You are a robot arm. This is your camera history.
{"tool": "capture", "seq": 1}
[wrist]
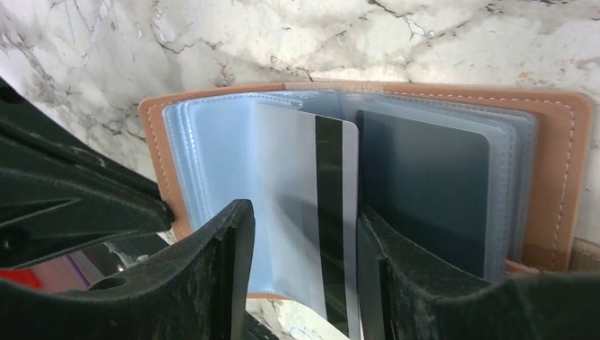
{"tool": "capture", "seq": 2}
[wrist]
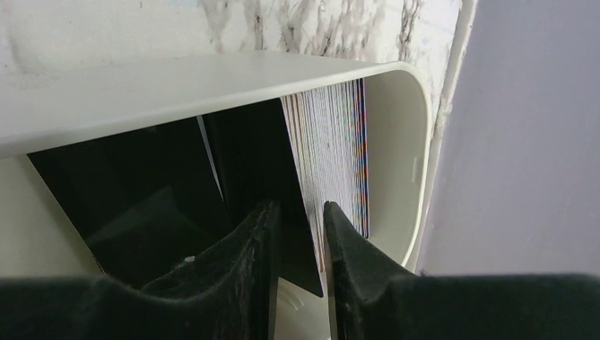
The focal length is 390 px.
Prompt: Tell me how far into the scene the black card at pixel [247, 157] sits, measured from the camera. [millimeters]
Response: About 148 mm.

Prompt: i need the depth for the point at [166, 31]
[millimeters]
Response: About 153 mm.

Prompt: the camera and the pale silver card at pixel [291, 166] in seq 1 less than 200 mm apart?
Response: Yes.

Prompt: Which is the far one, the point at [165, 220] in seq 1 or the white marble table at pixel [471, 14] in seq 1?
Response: The point at [165, 220] in seq 1.

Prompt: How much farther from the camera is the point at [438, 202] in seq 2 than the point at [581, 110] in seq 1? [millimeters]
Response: 303 mm.

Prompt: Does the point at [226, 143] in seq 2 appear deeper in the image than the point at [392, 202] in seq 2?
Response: No.

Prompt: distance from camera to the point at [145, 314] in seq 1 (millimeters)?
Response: About 66 mm.

